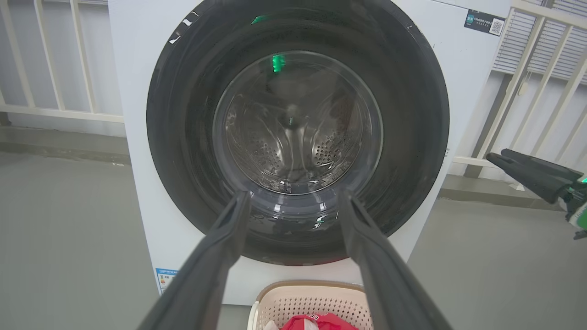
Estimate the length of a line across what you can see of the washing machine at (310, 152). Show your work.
True size ~ 58.3 cm
Edge pixels: (130, 152), (454, 152)
Size in the image = 454 - 130 = 324 px
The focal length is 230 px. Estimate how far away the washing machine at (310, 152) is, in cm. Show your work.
Distance from the camera = focal length * true size / size in the image = 230 * 58.3 / 324 = 41.4 cm
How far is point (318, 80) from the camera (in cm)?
36.4
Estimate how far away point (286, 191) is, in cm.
46.7
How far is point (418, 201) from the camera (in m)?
0.387
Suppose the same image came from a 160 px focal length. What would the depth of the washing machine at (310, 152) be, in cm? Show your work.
Distance from the camera = focal length * true size / size in the image = 160 * 58.3 / 324 = 28.8 cm
